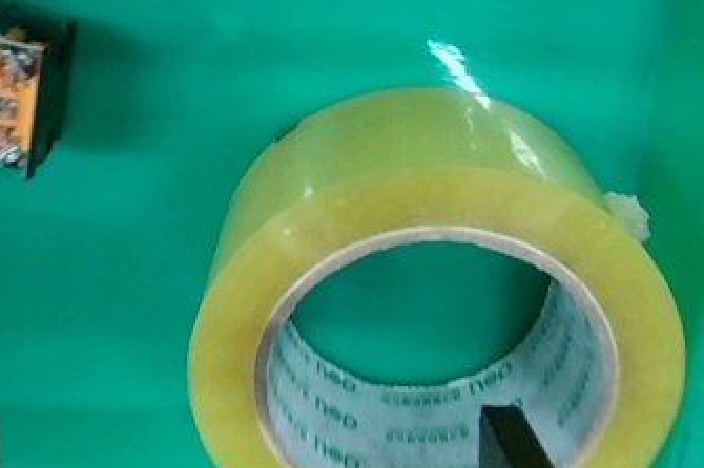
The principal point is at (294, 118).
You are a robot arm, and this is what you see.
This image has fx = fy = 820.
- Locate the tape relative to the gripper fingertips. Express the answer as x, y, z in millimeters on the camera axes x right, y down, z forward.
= [37, -51, 3]
